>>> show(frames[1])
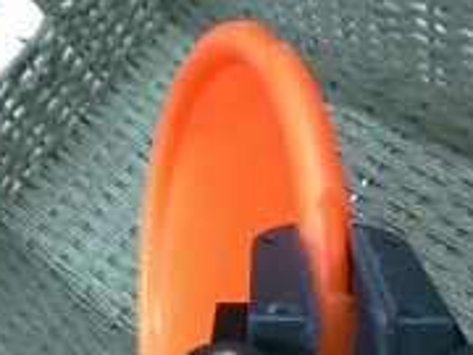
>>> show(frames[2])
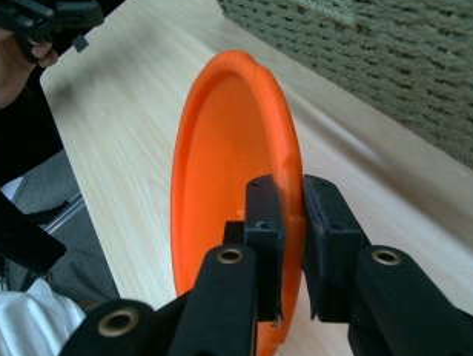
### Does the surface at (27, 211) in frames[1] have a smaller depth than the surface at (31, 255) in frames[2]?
yes

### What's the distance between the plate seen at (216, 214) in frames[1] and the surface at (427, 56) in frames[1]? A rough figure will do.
0.14 metres

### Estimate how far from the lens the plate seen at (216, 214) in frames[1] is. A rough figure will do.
0.22 metres

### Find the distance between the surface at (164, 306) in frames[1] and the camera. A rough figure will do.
0.24 metres

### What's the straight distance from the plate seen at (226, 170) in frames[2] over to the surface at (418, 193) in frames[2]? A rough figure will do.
0.12 metres

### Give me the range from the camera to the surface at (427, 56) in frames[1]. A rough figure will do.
0.28 metres

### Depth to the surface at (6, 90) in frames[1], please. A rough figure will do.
0.33 metres

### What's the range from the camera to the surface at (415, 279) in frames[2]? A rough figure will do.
0.06 metres

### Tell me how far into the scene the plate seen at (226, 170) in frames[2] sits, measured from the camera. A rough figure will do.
0.22 metres

